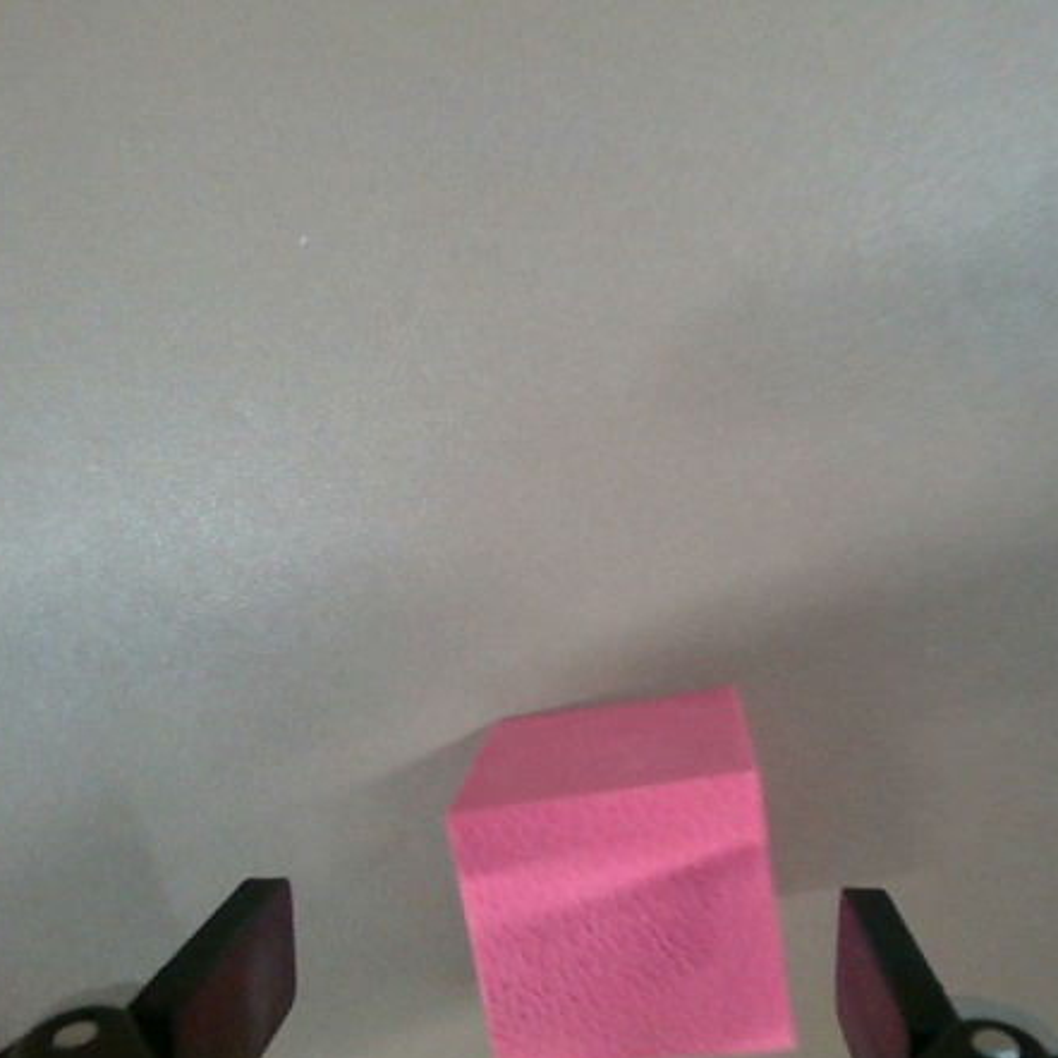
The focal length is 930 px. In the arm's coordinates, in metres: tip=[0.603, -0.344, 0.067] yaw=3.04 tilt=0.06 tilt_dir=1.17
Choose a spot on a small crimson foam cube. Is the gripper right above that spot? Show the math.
Small crimson foam cube: at (604, 824)
Where the gripper would land: (571, 904)
Offset right in the picture ≈ 0.006 m
Offset up in the picture ≈ 0.016 m
Picture right, in the arm's axes = (cos(yaw), sin(yaw)) = (cos(3.04), sin(3.04)) = (-0.995, 0.101)
Picture up, in the arm's axes = (-sin(yaw), cos(yaw)) = (-0.101, -0.995)
Move = offset right × picture right + offset up × picture up = 0.006 × (-0.995, 0.101) + 0.016 × (-0.101, -0.995) = (-0.008, -0.015) m
Target = tip + move = (0.603, -0.344) + (-0.008, -0.015) = (0.595, -0.359) m
Length of the move = √((-0.008)² + (-0.015)²) = 0.017 m
Lined up (within 0.02 m)? 0.017 < 0.02, so yes
